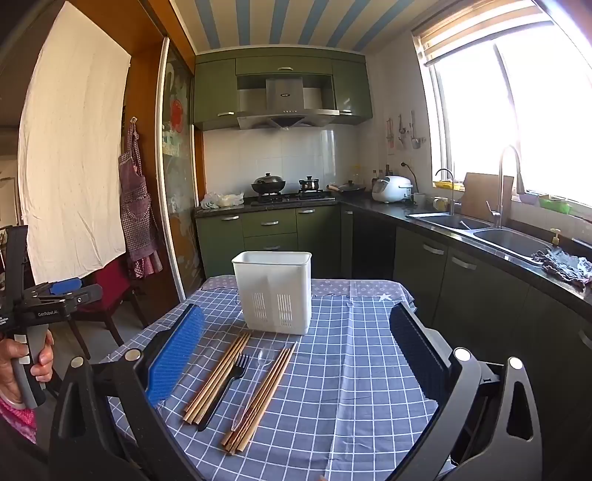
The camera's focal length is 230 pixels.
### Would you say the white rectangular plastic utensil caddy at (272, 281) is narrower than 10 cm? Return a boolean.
false

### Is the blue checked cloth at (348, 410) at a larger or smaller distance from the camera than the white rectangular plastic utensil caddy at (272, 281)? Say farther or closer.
closer

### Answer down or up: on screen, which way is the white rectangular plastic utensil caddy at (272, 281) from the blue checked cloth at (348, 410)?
up

